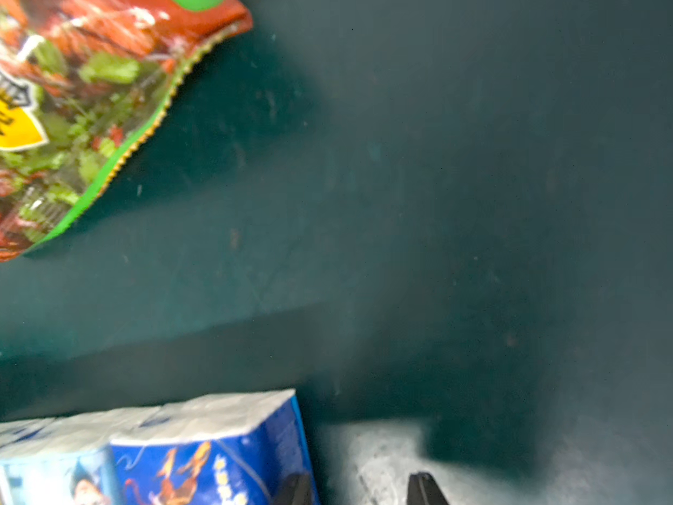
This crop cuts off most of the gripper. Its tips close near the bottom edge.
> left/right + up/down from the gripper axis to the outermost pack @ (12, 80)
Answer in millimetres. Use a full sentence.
The in-plane displacement from the gripper axis to the outermost pack @ (12, 80) amounts to 80 millimetres to the left and 92 millimetres up.
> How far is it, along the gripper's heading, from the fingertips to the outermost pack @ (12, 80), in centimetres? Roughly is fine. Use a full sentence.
Only counting the approach direction, the outermost pack @ (12, 80) is forward of the fingertip plane by 4 centimetres.
